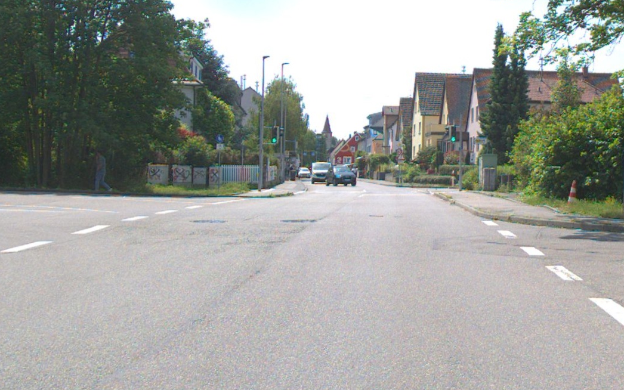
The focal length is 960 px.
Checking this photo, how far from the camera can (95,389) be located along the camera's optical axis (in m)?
6.49

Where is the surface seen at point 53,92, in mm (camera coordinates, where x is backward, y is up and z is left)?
(-41304, 4096, 10625)

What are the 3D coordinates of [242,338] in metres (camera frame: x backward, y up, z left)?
(-8.08, -1.12, 0.56)

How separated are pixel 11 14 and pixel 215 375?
36.2m

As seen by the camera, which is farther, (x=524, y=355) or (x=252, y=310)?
(x=252, y=310)

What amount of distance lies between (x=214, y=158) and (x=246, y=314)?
2098 inches

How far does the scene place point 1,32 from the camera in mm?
39309

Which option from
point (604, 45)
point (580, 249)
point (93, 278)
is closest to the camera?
point (93, 278)

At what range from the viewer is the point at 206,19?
145 ft

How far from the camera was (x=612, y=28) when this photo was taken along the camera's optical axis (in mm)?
23769

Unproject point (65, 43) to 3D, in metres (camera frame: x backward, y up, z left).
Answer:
(-42.47, 6.22, 10.47)

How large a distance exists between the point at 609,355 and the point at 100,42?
4076 cm

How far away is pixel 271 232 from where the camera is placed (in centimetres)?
1859

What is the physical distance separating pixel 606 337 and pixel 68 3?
36005mm

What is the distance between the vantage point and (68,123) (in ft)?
134

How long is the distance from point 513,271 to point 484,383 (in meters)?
6.55

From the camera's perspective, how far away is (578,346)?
25.4 feet

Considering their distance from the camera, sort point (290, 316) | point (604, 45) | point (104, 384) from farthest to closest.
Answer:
1. point (604, 45)
2. point (290, 316)
3. point (104, 384)

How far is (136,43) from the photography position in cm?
4307

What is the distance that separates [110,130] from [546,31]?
23.3 m

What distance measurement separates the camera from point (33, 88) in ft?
142

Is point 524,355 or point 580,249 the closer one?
point 524,355
